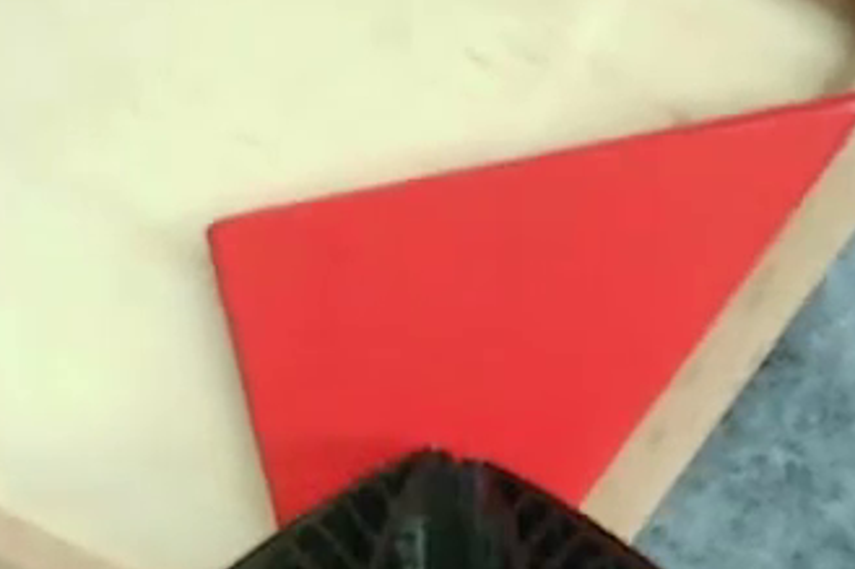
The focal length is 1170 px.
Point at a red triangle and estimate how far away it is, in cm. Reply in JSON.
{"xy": [500, 315], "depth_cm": 12.4}
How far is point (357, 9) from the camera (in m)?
0.124
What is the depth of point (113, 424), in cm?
13.6
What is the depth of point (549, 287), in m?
0.123
